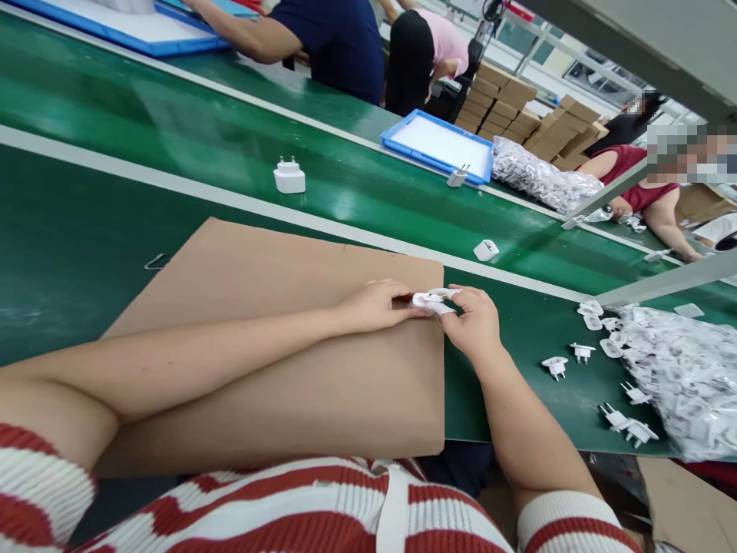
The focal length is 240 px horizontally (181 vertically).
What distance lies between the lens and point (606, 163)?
0.800 meters

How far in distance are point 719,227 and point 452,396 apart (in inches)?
88.23

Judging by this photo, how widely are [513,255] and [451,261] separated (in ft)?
0.698

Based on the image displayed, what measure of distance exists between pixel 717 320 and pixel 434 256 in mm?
858

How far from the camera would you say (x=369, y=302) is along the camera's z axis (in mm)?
315

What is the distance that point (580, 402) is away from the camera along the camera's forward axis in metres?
0.317

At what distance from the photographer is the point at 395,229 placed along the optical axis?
0.543 meters

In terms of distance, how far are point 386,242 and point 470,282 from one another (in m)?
0.193

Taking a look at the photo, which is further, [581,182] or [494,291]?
[581,182]

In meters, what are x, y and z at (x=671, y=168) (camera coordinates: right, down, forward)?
(2.301, -1.126, 1.320)

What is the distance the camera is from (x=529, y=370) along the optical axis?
34.8cm

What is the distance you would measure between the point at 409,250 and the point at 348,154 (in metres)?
0.401

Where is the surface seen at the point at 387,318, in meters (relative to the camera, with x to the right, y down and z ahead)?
(0.026, 0.074, 0.321)

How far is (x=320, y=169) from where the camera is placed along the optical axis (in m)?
0.614

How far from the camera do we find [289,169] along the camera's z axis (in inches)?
18.97

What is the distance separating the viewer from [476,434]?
290 mm

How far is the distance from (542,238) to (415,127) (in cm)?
67.9

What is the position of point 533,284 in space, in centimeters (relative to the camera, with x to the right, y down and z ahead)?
(36.5, 2.3, 46.4)

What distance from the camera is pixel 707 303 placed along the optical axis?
0.497 metres
